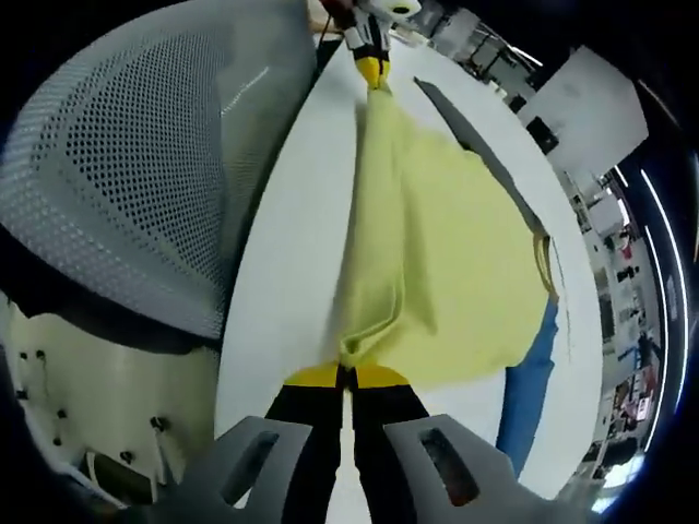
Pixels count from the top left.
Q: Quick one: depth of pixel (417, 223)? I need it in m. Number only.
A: 0.210
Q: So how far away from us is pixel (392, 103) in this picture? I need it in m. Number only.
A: 0.249
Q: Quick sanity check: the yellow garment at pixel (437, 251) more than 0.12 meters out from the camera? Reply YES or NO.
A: YES
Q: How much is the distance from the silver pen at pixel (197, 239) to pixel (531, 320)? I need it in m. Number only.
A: No silver pen in this image
